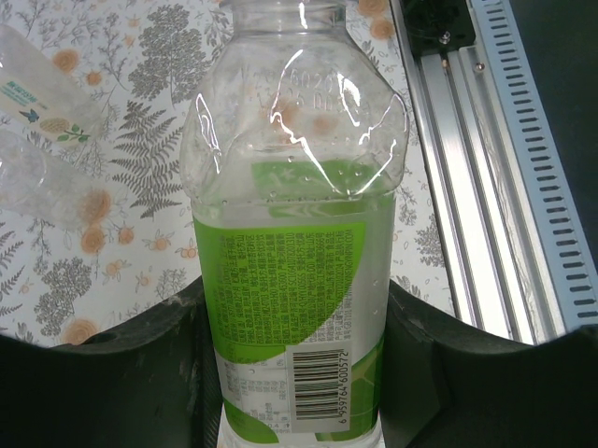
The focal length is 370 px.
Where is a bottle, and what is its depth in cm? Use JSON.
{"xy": [293, 148], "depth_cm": 7.7}
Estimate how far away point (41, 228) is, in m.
0.419
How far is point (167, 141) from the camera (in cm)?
42.9
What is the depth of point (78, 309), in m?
0.388
